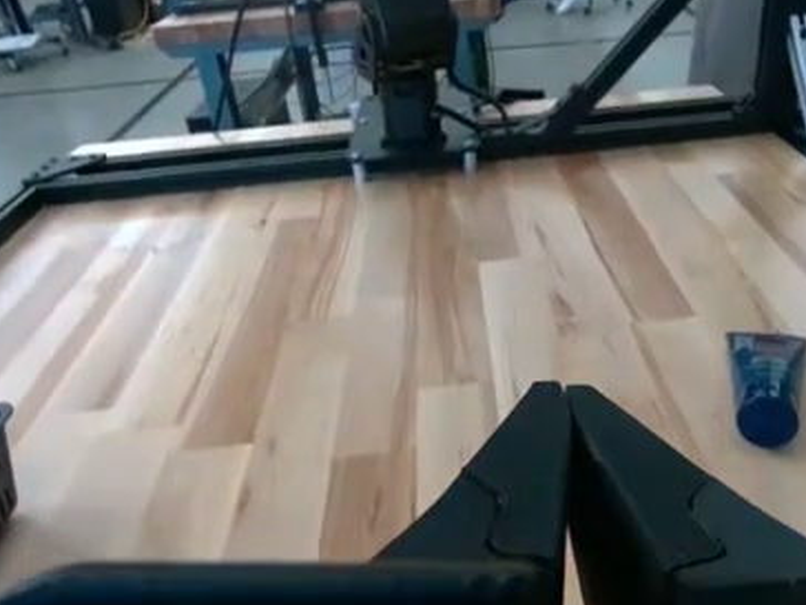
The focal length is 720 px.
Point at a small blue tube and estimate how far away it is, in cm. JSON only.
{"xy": [765, 353], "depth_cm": 39.1}
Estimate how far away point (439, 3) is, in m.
0.629
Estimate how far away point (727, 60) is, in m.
0.795
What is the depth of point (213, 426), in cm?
39.7
